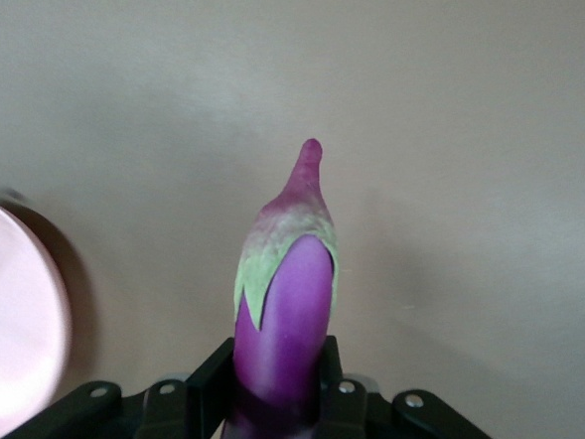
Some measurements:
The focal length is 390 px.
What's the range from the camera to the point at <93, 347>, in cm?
30.3

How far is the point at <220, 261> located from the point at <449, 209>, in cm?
15.8

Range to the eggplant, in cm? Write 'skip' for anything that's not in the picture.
11.7

